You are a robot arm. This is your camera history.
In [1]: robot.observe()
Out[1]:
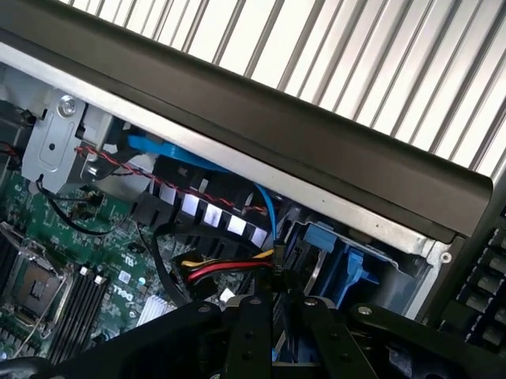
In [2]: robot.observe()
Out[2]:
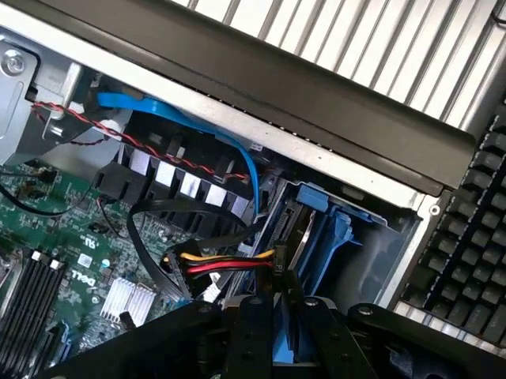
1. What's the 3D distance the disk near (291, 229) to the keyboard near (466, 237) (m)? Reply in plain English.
They're about 0.216 m apart.
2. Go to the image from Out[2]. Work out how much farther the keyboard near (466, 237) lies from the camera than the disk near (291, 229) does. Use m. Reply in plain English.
It's 0.116 m deeper.
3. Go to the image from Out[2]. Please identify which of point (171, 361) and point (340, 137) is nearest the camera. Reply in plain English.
It looks like point (171, 361) is nearer.
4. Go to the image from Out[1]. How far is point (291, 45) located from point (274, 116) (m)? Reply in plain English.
Close to 0.211 m.
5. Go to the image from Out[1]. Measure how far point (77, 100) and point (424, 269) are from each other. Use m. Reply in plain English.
I'd say 0.283 m.
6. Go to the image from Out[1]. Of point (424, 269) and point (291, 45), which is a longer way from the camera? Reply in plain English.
Farther: point (291, 45)
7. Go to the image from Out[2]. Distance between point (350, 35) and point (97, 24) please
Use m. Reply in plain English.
About 0.255 m.
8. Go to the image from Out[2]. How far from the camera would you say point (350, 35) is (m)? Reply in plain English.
Looks like 0.318 m.
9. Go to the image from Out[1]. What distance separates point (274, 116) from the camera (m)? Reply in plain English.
The depth is 0.157 m.
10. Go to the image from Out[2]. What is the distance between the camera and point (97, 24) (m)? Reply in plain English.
Approximately 0.151 m.
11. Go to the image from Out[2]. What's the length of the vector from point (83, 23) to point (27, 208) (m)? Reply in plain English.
About 0.228 m, straight-line.
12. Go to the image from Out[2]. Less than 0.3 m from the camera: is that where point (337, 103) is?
Yes
